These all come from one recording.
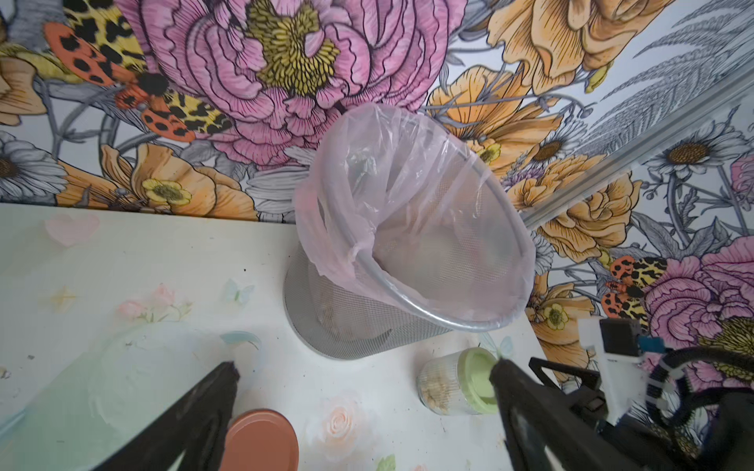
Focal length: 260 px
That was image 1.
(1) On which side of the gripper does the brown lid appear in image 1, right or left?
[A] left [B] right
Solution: A
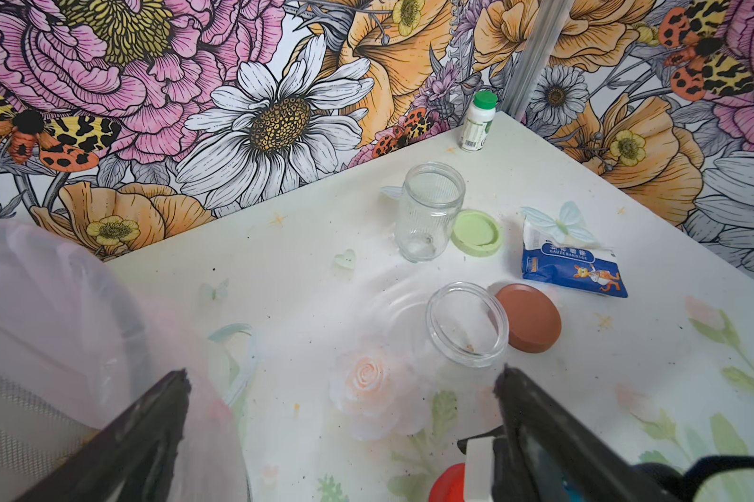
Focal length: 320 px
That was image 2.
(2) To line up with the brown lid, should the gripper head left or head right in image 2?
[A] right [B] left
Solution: A
